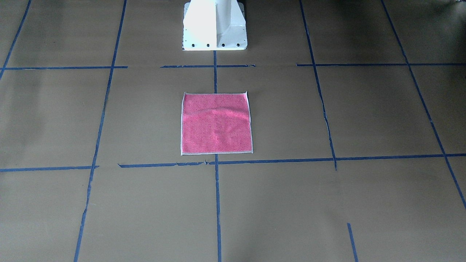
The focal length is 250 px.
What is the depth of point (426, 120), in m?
0.936
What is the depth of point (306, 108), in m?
0.934
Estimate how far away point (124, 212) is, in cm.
75.7
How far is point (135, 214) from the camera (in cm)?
75.6
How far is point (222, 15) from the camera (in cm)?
96.8
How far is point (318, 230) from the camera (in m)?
0.761
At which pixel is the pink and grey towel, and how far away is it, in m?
(211, 123), 0.888 m
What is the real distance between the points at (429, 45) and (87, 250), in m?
1.506
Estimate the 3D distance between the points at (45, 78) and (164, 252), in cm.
77.9
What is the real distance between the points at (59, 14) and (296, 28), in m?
1.020
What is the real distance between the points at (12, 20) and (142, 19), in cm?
52.9
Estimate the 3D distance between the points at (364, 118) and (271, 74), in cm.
38.5
